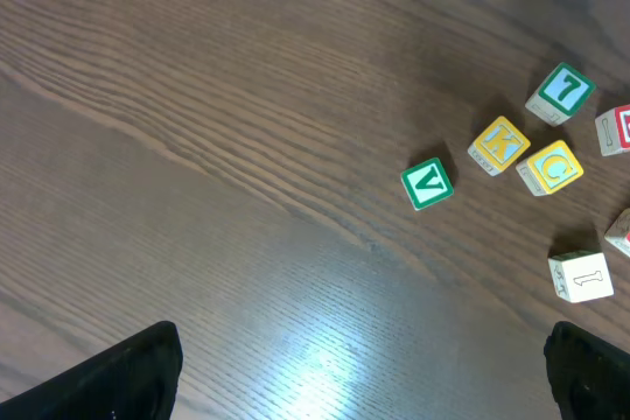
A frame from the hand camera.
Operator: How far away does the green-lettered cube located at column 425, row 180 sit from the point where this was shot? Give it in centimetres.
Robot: Somewhere near 28.0 centimeters.
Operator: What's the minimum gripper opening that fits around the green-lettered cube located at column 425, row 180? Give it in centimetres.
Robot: Something like 3.1 centimeters.
